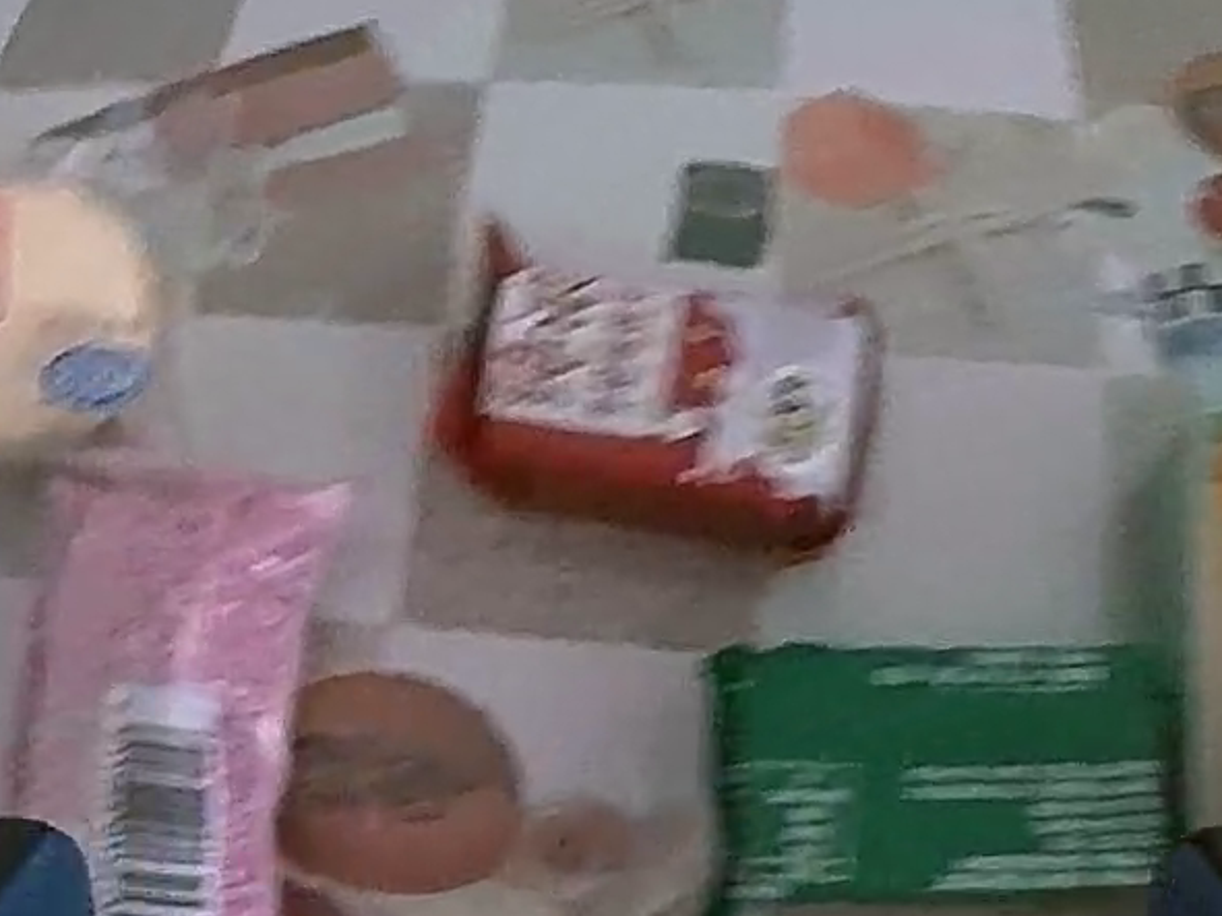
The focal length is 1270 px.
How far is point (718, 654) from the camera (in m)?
0.208
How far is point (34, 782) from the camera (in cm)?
18.6
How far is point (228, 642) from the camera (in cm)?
20.0
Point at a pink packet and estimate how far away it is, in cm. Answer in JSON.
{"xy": [166, 656], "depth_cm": 19.3}
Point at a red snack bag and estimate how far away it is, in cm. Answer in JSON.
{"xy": [648, 404], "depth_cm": 21.8}
